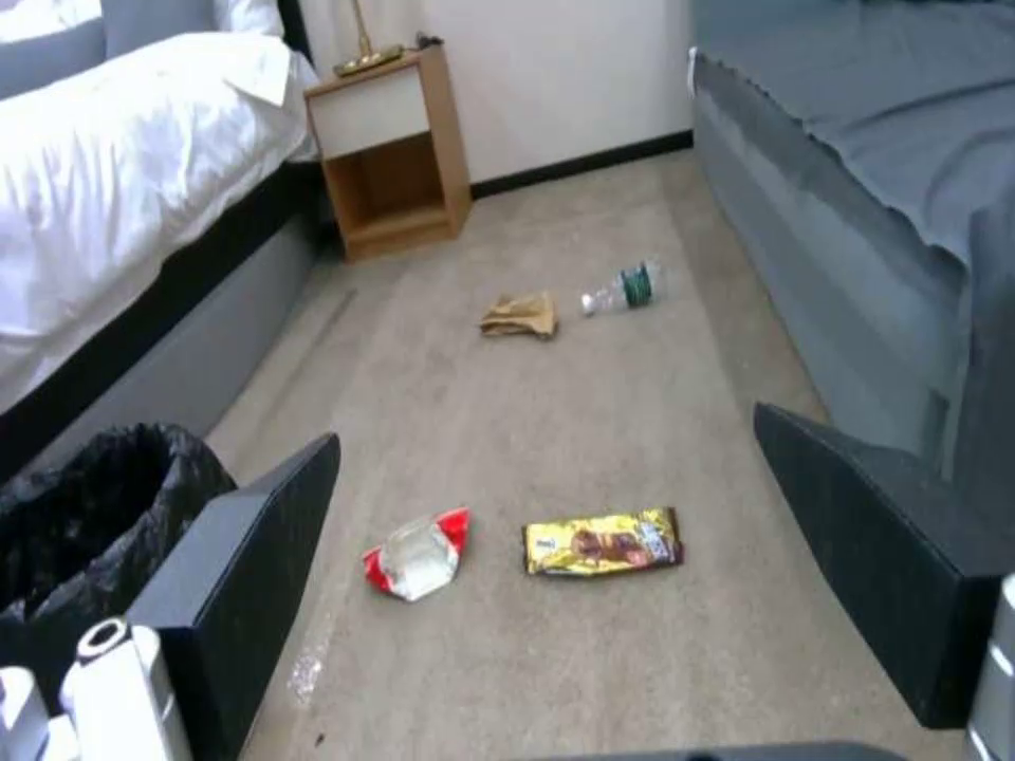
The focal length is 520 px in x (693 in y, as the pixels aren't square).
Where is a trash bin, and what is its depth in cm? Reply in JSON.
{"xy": [86, 518], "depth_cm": 61.7}
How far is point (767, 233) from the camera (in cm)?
91.0
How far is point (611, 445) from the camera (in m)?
0.838
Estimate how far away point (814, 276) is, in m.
0.716
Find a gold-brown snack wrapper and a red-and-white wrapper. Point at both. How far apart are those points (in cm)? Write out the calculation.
Gold-brown snack wrapper: at (603, 542), depth: about 68.3 cm
Red-and-white wrapper: at (418, 554), depth: about 71.4 cm
Gap in the image plane: about 24.8 cm
Depth gap = 71.4 - 68.3 = 3.1 cm
Total distance = sqrt(gap in the image plane^2 + depth gap^2) = sqrt(24.8^2 + 3.1^2) = 25.0 cm
